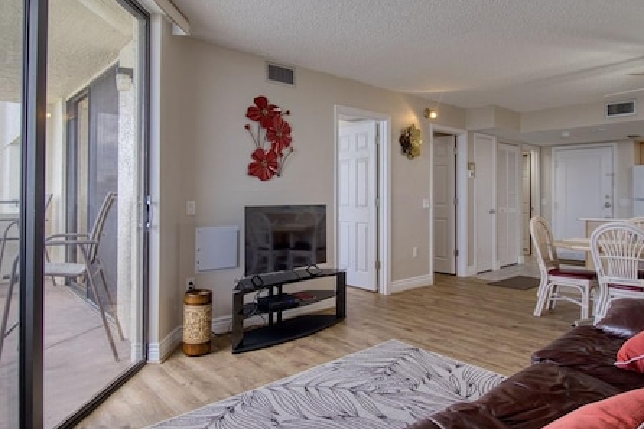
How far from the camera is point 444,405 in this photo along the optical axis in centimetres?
233

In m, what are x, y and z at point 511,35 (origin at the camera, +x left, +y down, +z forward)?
(-1.53, -1.45, 3.25)

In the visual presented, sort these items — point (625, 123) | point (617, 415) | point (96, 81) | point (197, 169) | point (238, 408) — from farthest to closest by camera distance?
point (625, 123), point (197, 169), point (96, 81), point (238, 408), point (617, 415)

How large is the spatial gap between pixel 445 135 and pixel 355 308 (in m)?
3.28

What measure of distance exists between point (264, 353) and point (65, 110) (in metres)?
2.10

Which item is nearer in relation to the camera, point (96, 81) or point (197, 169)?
point (96, 81)

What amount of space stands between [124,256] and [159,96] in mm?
1158

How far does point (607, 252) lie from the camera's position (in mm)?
3506

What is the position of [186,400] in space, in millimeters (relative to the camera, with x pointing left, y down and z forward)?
(773, 1063, 2398)

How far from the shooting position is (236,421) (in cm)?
219

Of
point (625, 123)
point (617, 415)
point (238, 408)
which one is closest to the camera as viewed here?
point (617, 415)

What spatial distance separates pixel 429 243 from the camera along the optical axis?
550 centimetres

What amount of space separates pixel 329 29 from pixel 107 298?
255 centimetres

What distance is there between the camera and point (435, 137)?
6.31 metres

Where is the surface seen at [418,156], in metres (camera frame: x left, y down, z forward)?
(-1.24, -0.75, 5.25)

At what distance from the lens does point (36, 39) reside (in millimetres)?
1825

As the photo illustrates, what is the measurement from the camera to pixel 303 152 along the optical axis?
409cm

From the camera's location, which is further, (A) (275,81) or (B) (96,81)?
(A) (275,81)

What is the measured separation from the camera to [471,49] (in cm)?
359

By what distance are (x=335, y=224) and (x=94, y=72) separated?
2.59 metres

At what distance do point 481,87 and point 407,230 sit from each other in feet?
6.34

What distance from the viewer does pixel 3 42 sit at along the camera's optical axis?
5.75 feet

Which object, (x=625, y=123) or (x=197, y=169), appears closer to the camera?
(x=197, y=169)
